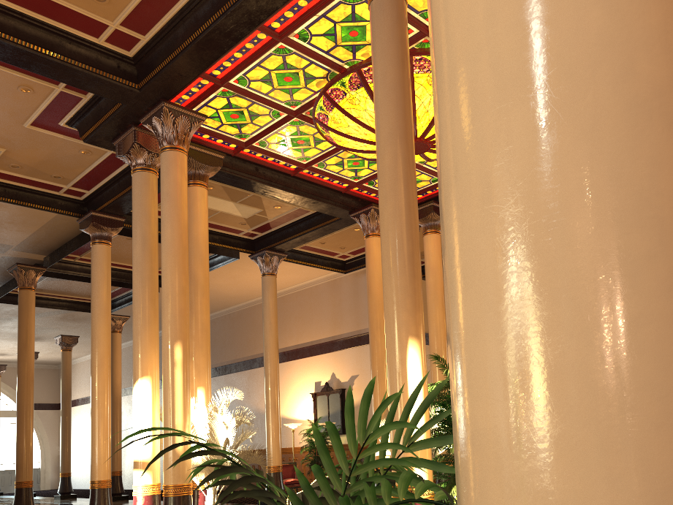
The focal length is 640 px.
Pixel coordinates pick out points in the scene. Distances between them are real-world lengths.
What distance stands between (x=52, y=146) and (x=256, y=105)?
3.46m

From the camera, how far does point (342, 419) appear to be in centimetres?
1730

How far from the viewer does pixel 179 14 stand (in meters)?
7.86

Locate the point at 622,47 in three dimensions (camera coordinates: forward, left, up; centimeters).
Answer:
(72, -31, 22)

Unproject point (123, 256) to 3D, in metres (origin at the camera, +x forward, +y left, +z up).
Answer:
(16.18, 5.21, -0.16)

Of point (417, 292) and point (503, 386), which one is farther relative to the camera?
point (417, 292)

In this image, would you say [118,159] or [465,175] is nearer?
[465,175]

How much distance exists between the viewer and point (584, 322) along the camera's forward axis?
25.4 inches

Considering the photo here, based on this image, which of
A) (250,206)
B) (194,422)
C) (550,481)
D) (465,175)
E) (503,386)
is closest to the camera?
(550,481)

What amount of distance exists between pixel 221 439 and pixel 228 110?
473cm

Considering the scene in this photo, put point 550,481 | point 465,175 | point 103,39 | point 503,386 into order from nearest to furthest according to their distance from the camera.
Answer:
point 550,481 → point 503,386 → point 465,175 → point 103,39

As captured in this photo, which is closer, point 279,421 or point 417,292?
point 417,292

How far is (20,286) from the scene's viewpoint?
1538cm

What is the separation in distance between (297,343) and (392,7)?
1426cm

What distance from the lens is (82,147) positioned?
1078 centimetres

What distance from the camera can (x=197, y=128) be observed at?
367 inches

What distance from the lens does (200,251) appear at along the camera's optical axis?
987 centimetres

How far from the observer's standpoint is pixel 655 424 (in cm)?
60

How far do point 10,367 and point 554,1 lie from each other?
3552cm

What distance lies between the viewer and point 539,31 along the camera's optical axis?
75 centimetres

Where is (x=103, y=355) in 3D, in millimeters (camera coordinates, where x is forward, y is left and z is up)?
(11919, 4291, -1916)

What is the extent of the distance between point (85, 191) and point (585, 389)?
1275 centimetres

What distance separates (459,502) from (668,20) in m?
0.60
